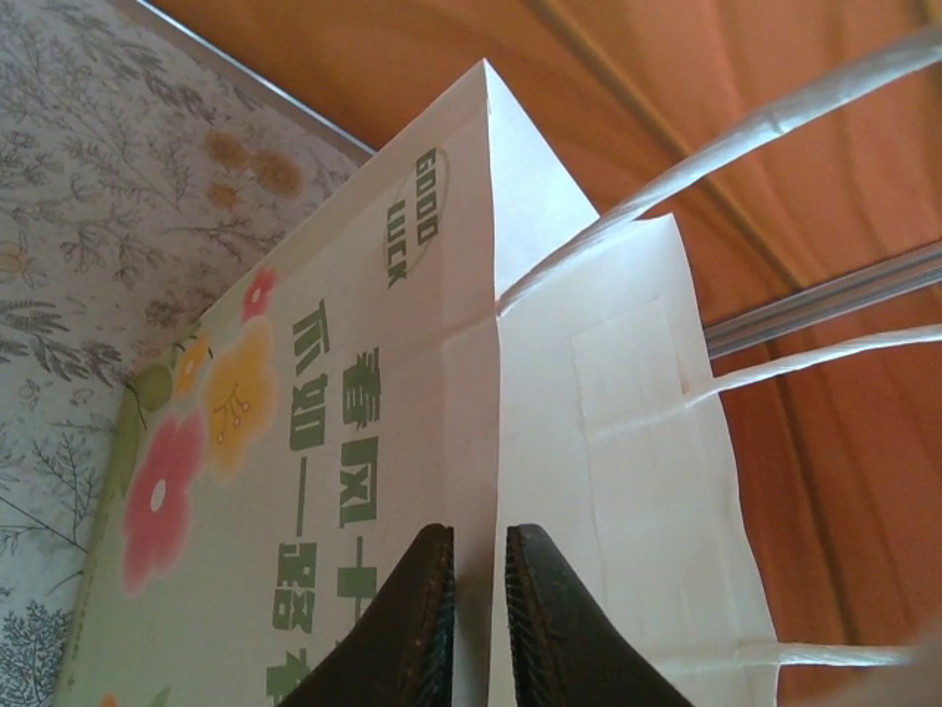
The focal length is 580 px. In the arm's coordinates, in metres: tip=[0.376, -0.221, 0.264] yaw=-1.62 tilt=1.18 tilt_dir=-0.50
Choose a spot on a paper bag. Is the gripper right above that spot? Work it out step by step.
Paper bag: at (358, 398)
Spot straight below the gripper: (327, 579)
Offset right in the picture ≈ -0.002 m
Offset up in the picture ≈ 0.040 m
Picture right, in the arm's axes = (cos(yaw), sin(yaw)) = (cos(-1.62), sin(-1.62)) = (-0.049, -0.999)
Picture up, in the arm's axes = (-sin(yaw), cos(yaw)) = (0.999, -0.049)
Move = offset right × picture right + offset up × picture up = -0.002 × (-0.049, -0.999) + 0.040 × (0.999, -0.049) = (0.040, 0.000) m
Goal = tip + move = (0.376, -0.221) + (0.040, 0.000) = (0.416, -0.221) m
Distance to move = √(0.040² + 0.000²) = 0.040 m
Lined up (within 0.02 m)? 0.040 ≥ 0.02, so no
